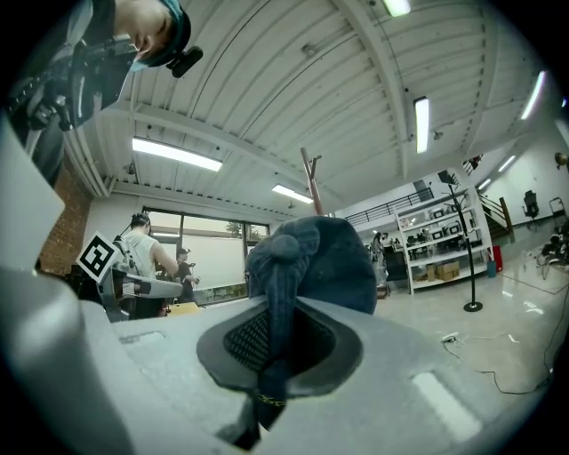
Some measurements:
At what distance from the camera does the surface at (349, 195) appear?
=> ~3.72 meters.
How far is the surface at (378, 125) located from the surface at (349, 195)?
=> ~2.38 meters.
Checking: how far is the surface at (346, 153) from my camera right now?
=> ~2.07 meters.
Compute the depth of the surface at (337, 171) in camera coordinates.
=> ~2.56 meters.
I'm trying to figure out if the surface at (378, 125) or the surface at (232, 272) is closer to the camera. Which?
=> The surface at (378, 125).
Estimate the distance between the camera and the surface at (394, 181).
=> ~2.84 meters.
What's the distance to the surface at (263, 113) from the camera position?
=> ~1.30 meters.
